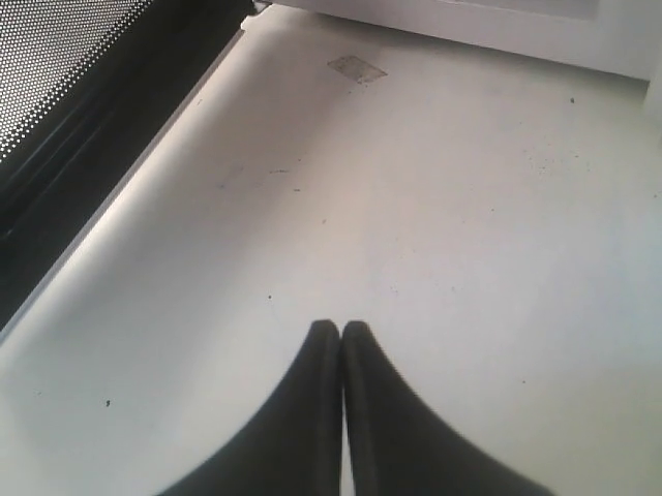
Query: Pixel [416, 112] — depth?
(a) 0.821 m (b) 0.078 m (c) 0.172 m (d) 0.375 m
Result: (d) 0.375 m
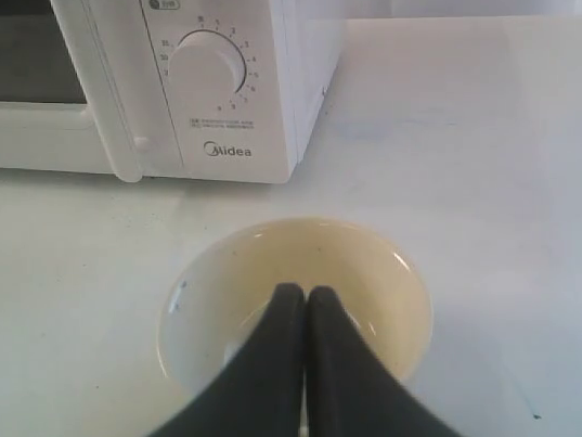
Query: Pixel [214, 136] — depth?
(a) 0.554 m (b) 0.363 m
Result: (b) 0.363 m
